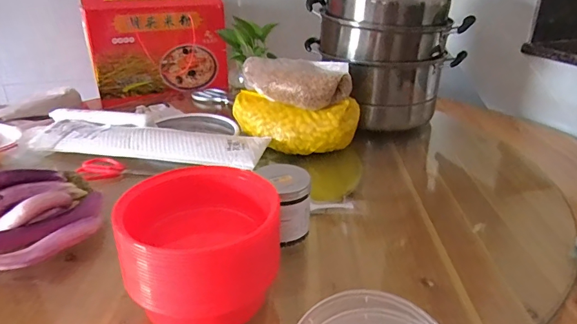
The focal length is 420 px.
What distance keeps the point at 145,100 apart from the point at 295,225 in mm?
837

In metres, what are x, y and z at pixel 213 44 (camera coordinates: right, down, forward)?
(-0.225, -0.355, 1.278)

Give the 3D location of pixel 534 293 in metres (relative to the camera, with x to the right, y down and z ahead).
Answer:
(0.317, 0.170, 0.548)

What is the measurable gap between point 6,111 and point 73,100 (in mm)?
156

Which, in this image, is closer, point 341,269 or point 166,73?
point 341,269

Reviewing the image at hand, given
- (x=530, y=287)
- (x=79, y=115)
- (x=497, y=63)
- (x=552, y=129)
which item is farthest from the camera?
(x=497, y=63)

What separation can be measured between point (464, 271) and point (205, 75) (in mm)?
977

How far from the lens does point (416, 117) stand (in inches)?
39.75

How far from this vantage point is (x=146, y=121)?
92.9cm

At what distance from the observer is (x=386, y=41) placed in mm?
917

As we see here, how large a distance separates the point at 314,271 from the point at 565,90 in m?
0.87

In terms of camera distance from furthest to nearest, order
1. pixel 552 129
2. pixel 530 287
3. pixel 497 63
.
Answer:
pixel 497 63, pixel 552 129, pixel 530 287

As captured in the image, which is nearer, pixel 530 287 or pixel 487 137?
pixel 530 287

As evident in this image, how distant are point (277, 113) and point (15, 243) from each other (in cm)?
48.9

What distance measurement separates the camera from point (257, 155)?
78.4 cm

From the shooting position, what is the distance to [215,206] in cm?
47.8

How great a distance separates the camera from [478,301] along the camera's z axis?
533 millimetres

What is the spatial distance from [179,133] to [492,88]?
954 mm

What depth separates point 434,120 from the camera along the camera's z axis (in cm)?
157.4

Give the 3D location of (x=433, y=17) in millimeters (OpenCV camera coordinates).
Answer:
(311, -310, 909)

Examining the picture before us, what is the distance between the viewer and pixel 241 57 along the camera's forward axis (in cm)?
110.1

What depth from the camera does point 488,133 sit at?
107.6 cm

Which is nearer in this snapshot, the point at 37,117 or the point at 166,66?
the point at 37,117
